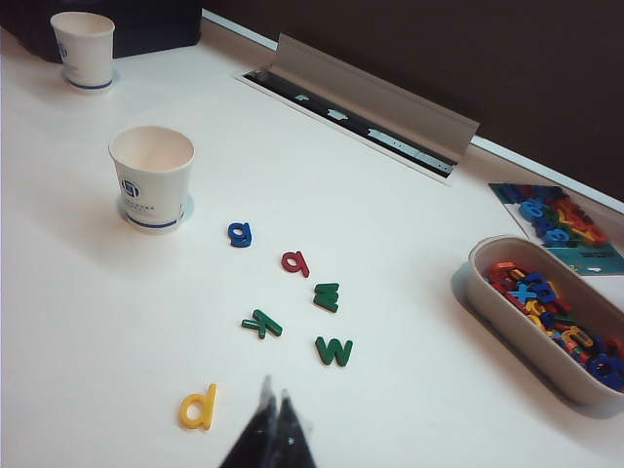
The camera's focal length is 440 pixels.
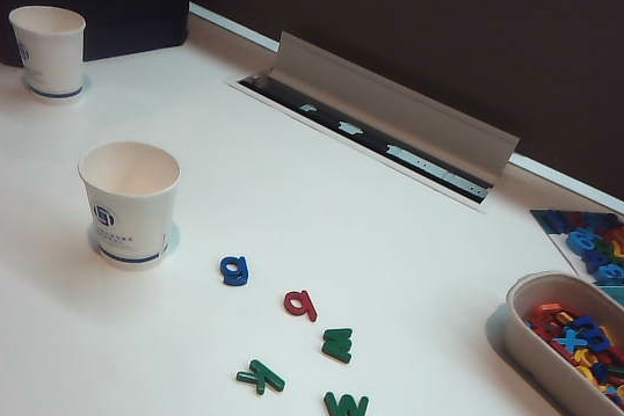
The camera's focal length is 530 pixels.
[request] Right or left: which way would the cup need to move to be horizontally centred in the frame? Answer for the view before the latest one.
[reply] right
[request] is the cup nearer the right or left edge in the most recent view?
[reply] left
